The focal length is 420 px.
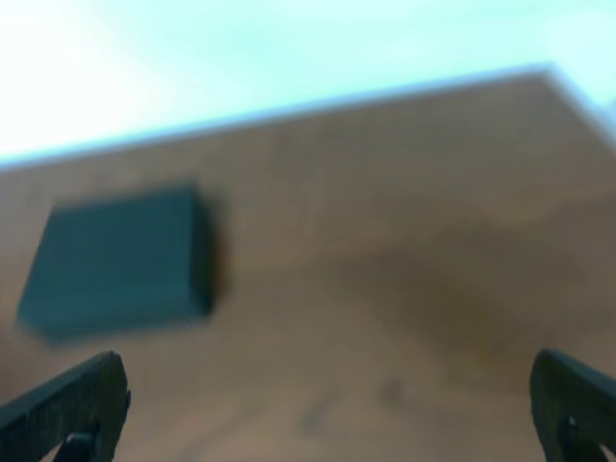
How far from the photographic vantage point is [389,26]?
0.69m

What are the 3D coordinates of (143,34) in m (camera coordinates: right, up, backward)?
(-0.262, 0.314, -0.667)

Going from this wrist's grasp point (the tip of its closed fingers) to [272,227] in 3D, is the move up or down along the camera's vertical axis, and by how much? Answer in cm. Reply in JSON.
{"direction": "up", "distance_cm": 3.9}

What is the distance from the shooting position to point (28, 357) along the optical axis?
544 mm

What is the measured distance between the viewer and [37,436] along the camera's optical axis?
69 mm

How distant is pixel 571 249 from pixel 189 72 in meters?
0.66

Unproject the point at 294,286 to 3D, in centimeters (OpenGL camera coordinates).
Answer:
(-1.7, -7.5, -56.1)

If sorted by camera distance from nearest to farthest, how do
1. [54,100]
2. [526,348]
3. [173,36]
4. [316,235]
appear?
[526,348]
[316,235]
[173,36]
[54,100]

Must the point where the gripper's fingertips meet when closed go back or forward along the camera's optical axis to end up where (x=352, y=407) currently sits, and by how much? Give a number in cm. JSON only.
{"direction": "forward", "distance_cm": 36.1}

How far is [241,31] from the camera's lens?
26.64 inches

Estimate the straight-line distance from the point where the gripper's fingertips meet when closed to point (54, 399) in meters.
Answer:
0.05

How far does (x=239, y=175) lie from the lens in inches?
28.00

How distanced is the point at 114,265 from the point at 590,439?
1.716 feet

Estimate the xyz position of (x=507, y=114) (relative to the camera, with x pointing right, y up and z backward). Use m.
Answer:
(0.354, 0.206, -0.723)

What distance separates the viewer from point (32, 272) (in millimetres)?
522

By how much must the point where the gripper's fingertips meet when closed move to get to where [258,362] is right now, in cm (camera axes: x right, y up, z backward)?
(-6.2, -12.3, -40.7)

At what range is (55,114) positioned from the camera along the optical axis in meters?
0.76

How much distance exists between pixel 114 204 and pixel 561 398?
1.950ft

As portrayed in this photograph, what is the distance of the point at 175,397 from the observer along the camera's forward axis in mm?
489

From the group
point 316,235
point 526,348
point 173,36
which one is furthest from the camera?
point 173,36

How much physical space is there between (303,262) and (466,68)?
1.637ft

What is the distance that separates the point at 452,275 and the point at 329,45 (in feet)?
1.44

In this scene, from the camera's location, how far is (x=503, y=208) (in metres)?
0.60

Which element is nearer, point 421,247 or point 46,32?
point 421,247

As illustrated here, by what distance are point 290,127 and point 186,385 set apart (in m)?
0.48

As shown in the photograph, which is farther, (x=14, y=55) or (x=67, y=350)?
(x=14, y=55)

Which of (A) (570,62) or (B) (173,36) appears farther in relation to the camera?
(A) (570,62)
